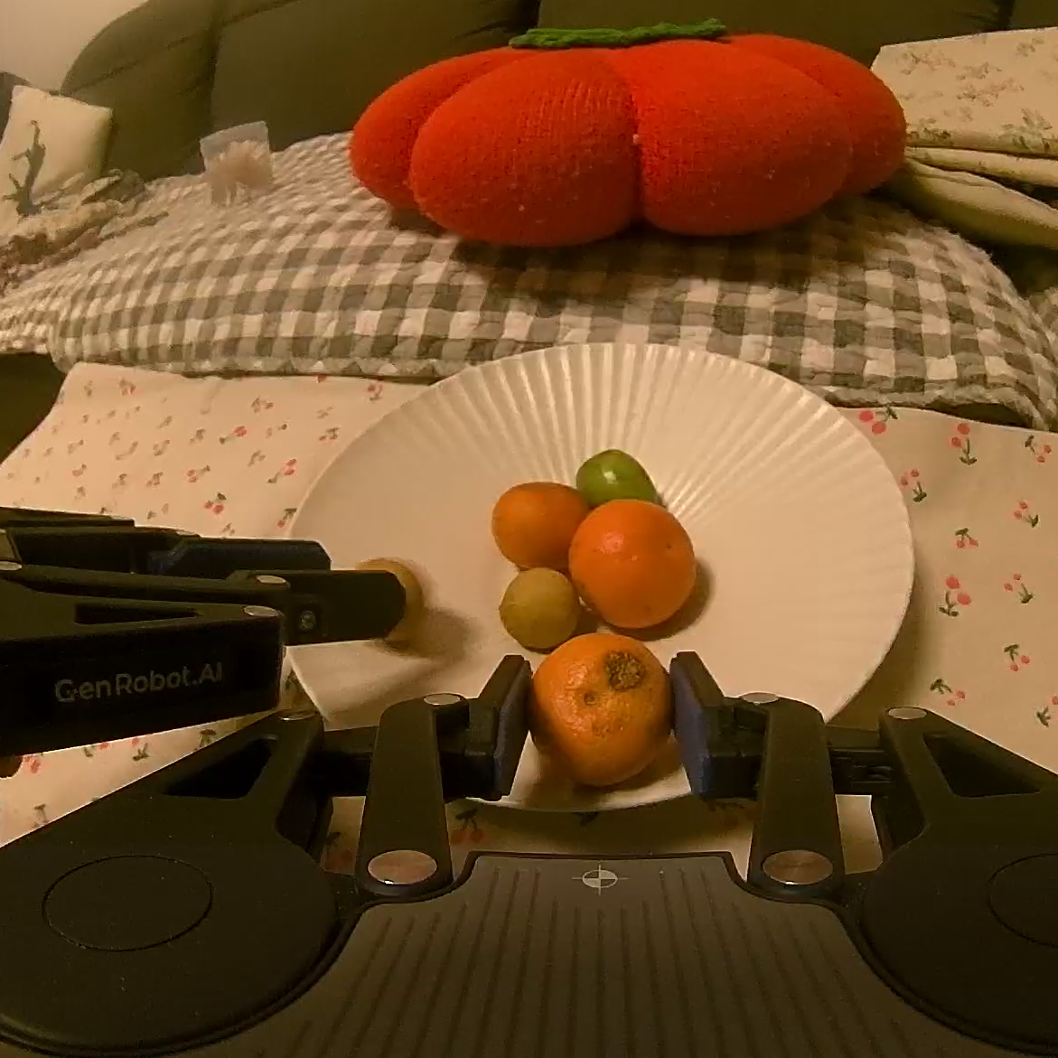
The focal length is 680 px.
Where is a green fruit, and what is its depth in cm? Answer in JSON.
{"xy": [608, 476], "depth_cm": 24.9}
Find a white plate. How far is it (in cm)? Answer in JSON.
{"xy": [789, 505], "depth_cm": 24.0}
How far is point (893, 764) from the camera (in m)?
0.078
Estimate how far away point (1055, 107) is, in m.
0.346
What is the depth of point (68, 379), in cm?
40.9
